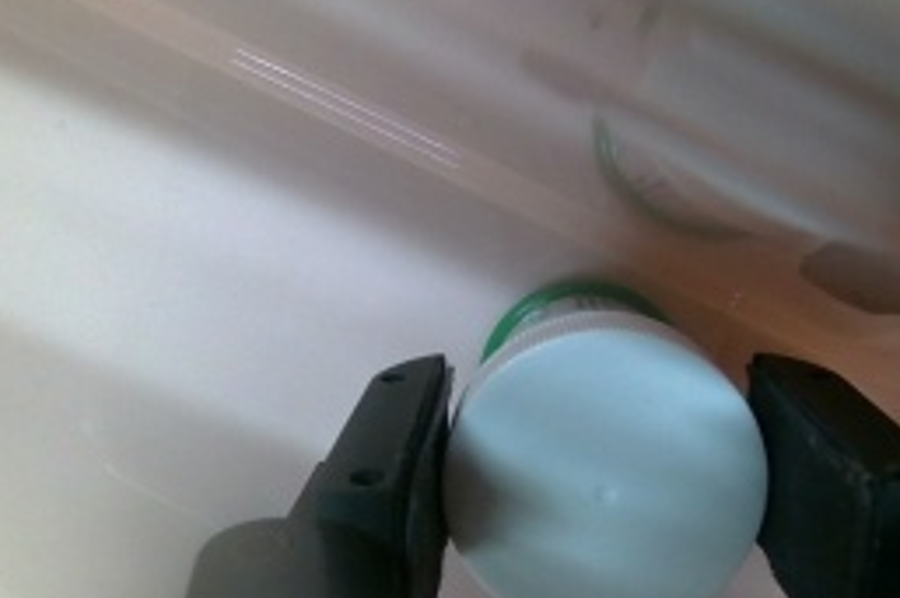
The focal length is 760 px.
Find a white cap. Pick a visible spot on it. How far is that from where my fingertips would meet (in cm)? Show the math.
Where the fingertips would meet: at (591, 414), depth ≈ 11.2 cm
White cap: at (607, 484), depth ≈ 8.7 cm
Ahead = object depth - fingertip depth = 8.7 - 11.2 = -2.5 cm
Right of the fingertips ≈ 0.0 cm
Down from the fingertips ≈ 0.6 cm
Total distance = √(ahead² + right² + down²) = √((-2.5)² + 0.0² + 0.6²) = 2.6 cm
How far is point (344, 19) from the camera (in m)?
0.14
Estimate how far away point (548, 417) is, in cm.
8.6
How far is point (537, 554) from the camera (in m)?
0.09
